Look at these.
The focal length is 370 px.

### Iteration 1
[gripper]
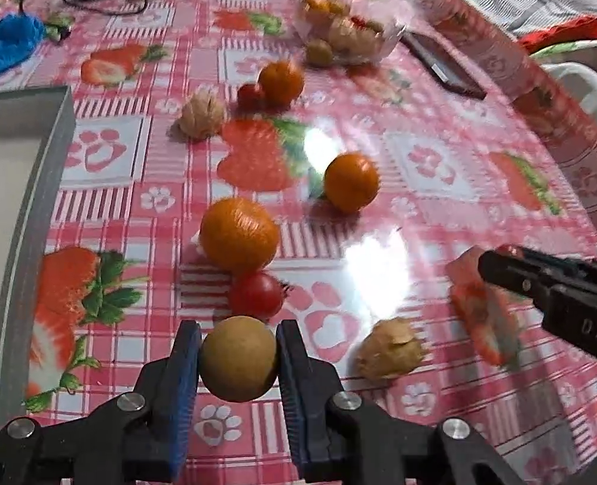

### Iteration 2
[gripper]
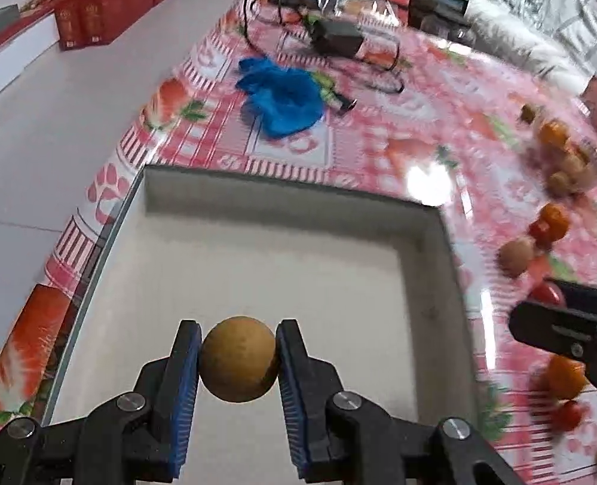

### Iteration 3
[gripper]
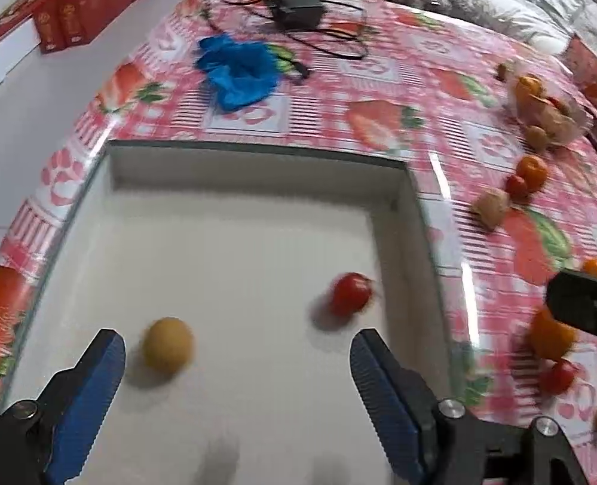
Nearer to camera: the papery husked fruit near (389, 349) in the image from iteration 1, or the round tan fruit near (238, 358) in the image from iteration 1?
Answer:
It's the round tan fruit.
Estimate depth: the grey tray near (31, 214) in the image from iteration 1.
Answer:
It's 13.3 cm away.
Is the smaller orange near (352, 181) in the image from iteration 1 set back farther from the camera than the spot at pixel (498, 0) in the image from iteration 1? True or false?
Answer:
false
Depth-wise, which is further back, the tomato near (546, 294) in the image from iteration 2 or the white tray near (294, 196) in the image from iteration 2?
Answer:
Looks like the white tray.
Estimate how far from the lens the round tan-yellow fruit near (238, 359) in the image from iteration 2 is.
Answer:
Close to 10.3 cm.
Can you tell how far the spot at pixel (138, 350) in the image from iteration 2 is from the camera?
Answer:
18.1 cm.
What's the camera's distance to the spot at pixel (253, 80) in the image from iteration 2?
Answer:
It's 36.5 cm away.
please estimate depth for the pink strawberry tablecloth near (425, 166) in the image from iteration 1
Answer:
The pink strawberry tablecloth near (425, 166) in the image from iteration 1 sits about 27.5 cm away.
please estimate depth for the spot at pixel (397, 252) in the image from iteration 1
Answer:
Roughly 21.6 cm from the viewpoint.
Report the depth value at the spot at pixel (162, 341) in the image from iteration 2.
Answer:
It's about 18.8 cm away.
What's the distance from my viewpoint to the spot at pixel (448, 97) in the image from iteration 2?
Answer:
Approximately 44.4 cm.
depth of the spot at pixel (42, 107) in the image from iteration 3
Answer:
118.0 cm, roughly.
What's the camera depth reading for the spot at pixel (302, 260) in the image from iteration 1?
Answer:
Its depth is about 19.6 cm.
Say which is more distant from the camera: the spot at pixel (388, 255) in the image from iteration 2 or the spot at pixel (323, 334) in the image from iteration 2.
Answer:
The spot at pixel (388, 255) in the image from iteration 2 lies farther out.
